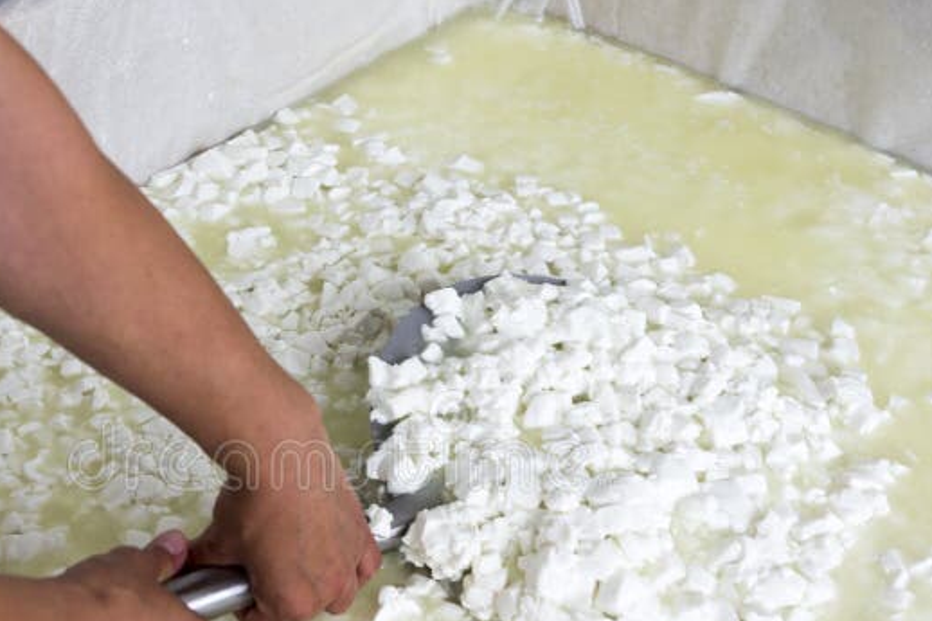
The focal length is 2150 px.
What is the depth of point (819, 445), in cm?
132.9
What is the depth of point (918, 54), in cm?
161.4
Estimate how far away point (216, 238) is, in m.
1.553
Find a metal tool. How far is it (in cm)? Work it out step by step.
Location: (403, 508)
Opposite edges: (213, 616), (526, 274)
Apparent size = √((526 - 213)² + (616 - 274)²) = 464 px
Real size ≈ 25.0 cm
Depth = focal length · real size / apparent size = 2150 · 25.0 / 464 = 115.8 cm
